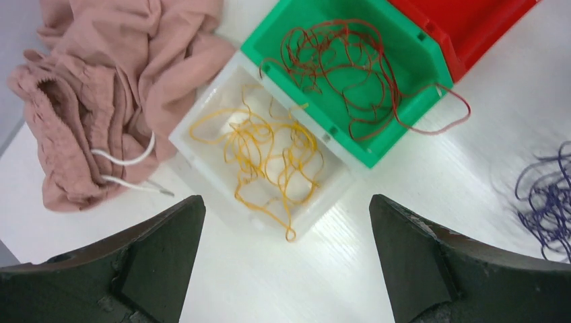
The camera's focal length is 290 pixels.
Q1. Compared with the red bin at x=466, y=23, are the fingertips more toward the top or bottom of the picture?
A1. bottom

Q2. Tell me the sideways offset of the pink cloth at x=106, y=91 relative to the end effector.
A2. 217 mm left

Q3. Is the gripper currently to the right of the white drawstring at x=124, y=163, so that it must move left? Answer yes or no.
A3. yes

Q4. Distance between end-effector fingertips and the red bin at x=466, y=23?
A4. 302 mm

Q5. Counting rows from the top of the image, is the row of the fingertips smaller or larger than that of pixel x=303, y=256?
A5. smaller

